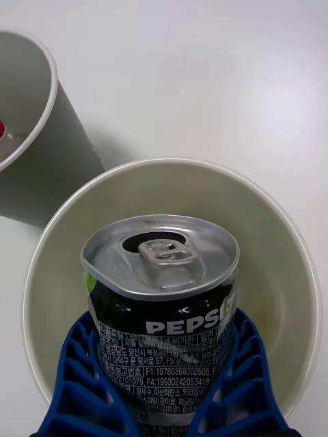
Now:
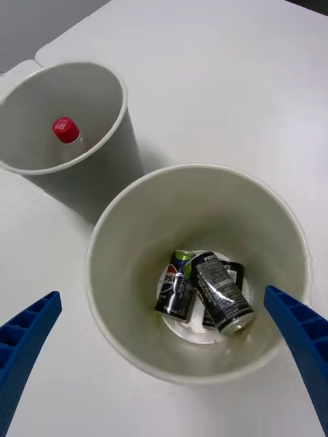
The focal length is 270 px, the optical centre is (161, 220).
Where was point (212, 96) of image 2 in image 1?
[169, 65]
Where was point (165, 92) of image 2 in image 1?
[115, 65]
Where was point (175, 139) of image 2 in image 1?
[133, 120]
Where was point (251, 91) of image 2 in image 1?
[213, 56]
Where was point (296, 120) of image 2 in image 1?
[266, 85]
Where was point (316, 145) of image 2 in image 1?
[290, 112]
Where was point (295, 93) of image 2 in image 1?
[262, 54]
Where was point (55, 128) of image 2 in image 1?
out of view
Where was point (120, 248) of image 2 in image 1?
[74, 273]
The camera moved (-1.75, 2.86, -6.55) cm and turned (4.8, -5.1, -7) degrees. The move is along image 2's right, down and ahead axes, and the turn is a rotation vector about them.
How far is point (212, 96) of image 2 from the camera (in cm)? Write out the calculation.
Match in image 1: (169, 65)
Lens distortion: small
Without the rotation = (169, 65) rotated by (-4.8, 5.1, 7) degrees = (209, 96)
Disparity in x = 209 - 212 = -3 px, too small to triangulate
Depth by eye ≈ 62.2 cm
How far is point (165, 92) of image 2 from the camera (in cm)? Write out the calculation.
Match in image 1: (115, 65)
Lens distortion: small
Without the rotation = (115, 65) rotated by (-4.8, 5.1, 7) degrees = (158, 92)
Disparity in x = 158 - 165 = -7 px, too small to triangulate
Depth by eye ≈ 66.0 cm
